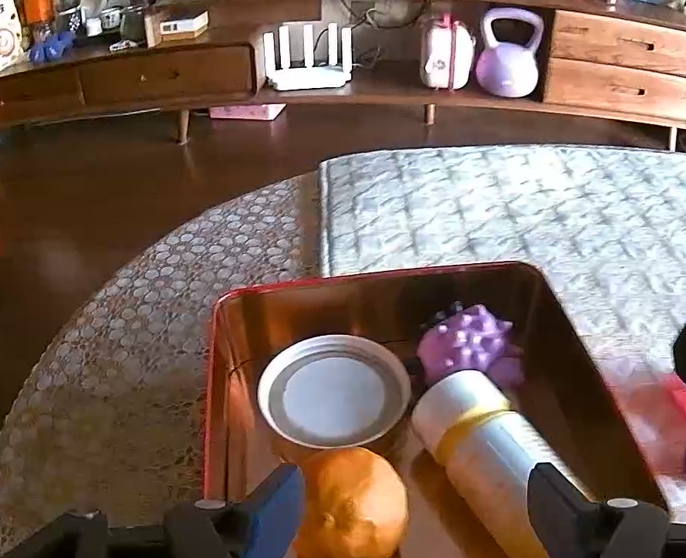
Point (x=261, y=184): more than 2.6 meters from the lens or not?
No.

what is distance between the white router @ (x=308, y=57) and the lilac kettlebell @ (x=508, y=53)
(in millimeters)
617 millimeters.

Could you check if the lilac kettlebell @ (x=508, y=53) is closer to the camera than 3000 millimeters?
Yes.

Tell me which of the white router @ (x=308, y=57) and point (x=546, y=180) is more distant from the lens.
The white router @ (x=308, y=57).

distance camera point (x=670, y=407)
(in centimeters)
30.3 centimeters.

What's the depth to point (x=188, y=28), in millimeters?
1590 millimeters.

